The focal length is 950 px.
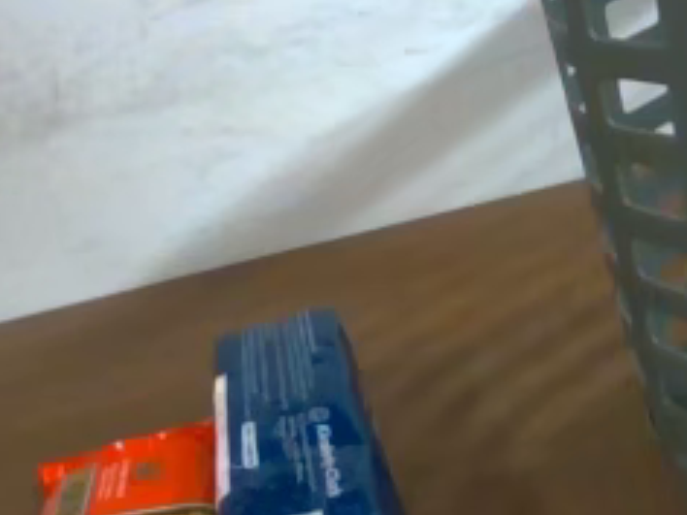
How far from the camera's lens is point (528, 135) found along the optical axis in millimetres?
607

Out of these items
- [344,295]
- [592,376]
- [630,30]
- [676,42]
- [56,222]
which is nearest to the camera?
[676,42]

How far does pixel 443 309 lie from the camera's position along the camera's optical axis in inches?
20.24

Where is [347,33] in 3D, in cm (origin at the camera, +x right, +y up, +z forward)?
(0.2, 13.1, 57.9)

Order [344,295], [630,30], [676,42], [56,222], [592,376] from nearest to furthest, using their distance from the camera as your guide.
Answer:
[676,42]
[630,30]
[592,376]
[344,295]
[56,222]

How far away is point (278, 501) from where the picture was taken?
0.277m

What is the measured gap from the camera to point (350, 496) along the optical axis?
0.271 metres

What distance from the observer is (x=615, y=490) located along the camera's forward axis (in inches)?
13.99

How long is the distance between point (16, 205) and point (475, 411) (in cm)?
34.8

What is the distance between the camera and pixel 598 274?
1.675 ft

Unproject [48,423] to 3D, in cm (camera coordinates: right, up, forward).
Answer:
(-16.2, -9.1, 50.9)

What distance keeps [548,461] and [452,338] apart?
0.117 m

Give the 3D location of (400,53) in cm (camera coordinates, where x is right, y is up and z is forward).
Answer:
(3.4, 12.0, 58.4)

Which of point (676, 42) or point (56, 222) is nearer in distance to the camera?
point (676, 42)

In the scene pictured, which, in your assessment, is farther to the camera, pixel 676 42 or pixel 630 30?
pixel 630 30

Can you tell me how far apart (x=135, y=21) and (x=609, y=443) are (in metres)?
0.368

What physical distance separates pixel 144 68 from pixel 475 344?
26.6 cm

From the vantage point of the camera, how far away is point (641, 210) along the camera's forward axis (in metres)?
0.253

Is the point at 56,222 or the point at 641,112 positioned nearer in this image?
the point at 641,112

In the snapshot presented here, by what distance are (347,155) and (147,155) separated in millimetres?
126

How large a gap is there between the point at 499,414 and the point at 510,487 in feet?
0.164

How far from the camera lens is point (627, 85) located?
250 millimetres

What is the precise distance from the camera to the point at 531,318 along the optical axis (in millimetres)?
486
